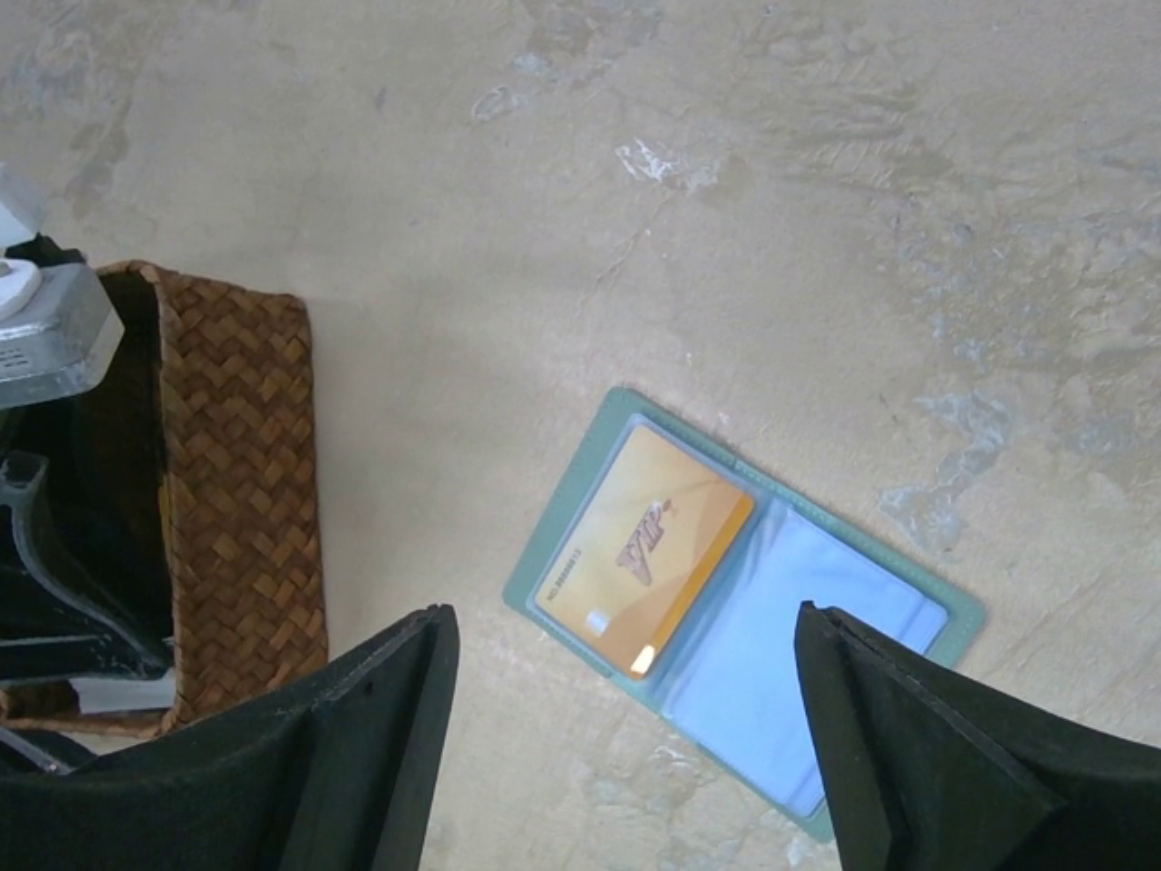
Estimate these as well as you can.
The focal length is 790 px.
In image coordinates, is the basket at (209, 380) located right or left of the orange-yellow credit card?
Left
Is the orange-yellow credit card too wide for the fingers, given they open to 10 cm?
No
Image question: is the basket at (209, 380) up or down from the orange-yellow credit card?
Up
